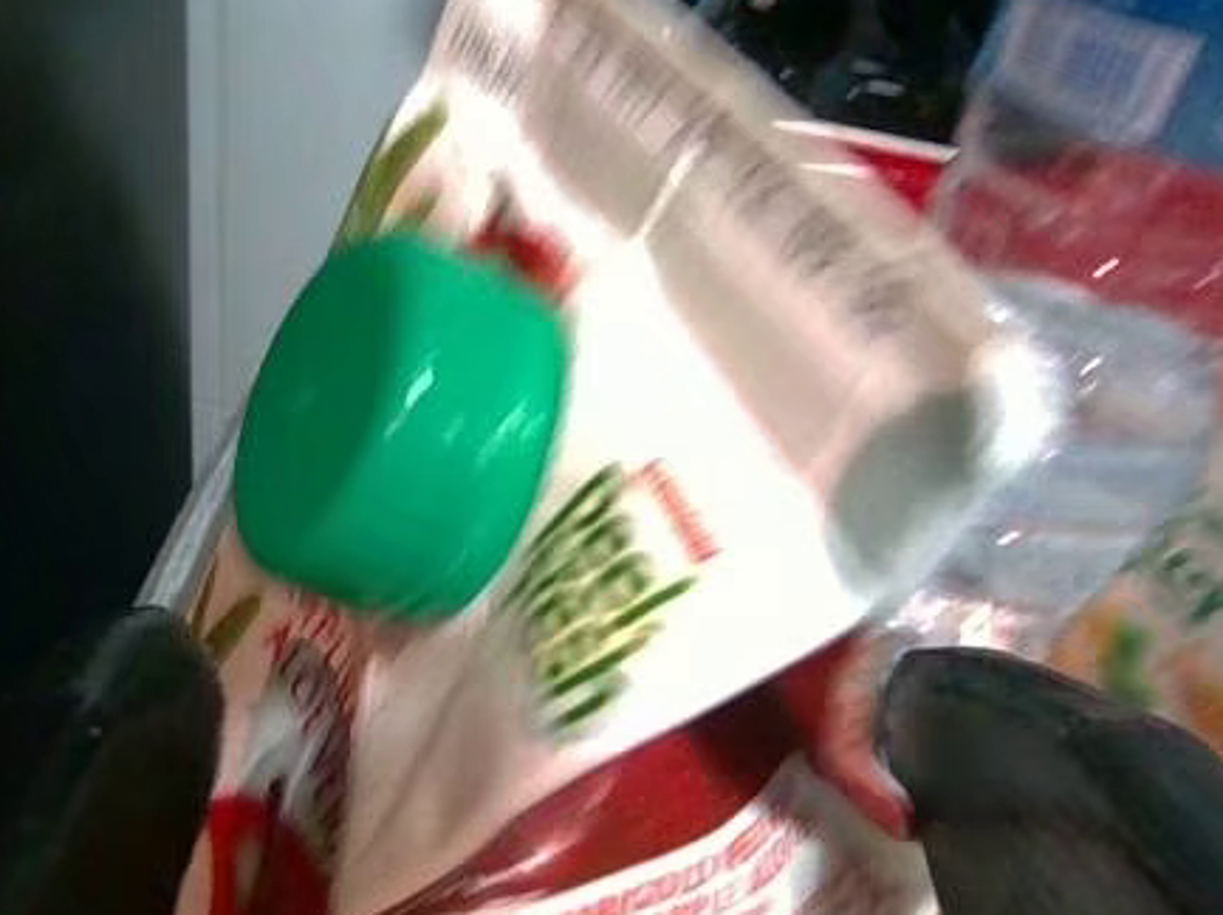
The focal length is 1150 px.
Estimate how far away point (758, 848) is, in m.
0.096
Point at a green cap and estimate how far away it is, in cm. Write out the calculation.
Pixel: (402, 425)
Opposite edges: (328, 596), (478, 255)
Size in pixels = sqrt((478 - 328)^2 + (596 - 255)^2) = 373 px
Actual size ≈ 3.0 cm
Depth = focal length * actual size / size in pixels = 1150 * 3.0 / 373 = 9.2 cm
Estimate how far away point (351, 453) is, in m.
0.090
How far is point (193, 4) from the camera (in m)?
0.530
